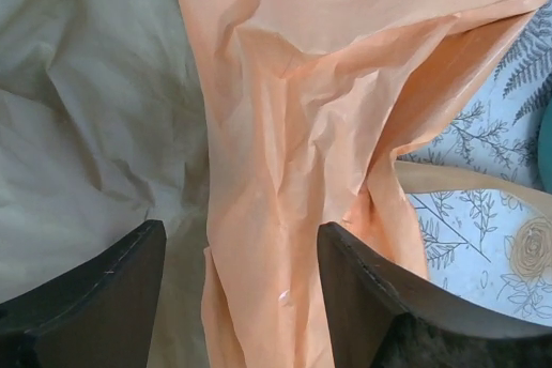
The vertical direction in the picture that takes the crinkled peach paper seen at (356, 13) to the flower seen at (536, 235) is down.
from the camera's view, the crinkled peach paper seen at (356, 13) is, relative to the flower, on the left.
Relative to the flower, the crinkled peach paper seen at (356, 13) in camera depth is closer.
